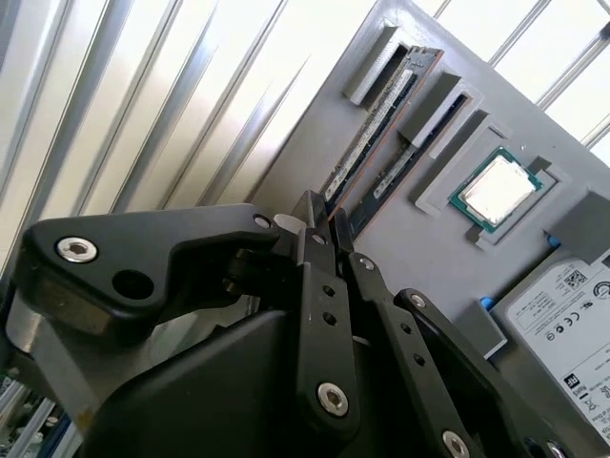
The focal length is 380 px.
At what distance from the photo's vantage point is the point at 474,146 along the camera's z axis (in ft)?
0.624

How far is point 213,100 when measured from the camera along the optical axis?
19.0cm

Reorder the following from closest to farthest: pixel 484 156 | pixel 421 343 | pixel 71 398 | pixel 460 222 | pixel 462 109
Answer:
1. pixel 71 398
2. pixel 421 343
3. pixel 462 109
4. pixel 484 156
5. pixel 460 222

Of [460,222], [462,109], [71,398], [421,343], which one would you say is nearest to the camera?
[71,398]

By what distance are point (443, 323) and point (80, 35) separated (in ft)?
0.652

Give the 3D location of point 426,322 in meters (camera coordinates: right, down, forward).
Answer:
(0.035, 0.027, 0.107)

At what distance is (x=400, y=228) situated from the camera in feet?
0.727

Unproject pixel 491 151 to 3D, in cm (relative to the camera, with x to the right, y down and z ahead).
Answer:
(9.6, -3.9, 19.2)

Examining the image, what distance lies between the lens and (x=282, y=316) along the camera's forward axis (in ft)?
0.283

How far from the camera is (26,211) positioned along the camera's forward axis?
0.709 feet

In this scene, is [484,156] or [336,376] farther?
[484,156]

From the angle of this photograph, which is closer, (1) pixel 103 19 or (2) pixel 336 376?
(2) pixel 336 376

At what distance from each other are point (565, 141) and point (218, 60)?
0.186m

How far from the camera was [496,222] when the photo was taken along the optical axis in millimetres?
209

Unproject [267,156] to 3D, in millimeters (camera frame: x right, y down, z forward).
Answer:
(-20, -39, 203)

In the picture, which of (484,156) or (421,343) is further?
(484,156)

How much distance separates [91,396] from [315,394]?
34 mm

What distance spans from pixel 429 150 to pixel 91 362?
0.516 ft

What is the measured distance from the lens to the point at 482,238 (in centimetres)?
21.5

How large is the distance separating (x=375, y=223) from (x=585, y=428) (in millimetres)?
138

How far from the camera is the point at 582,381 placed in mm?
182

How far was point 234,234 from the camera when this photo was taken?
0.100 m

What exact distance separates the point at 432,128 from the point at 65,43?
17.7 centimetres
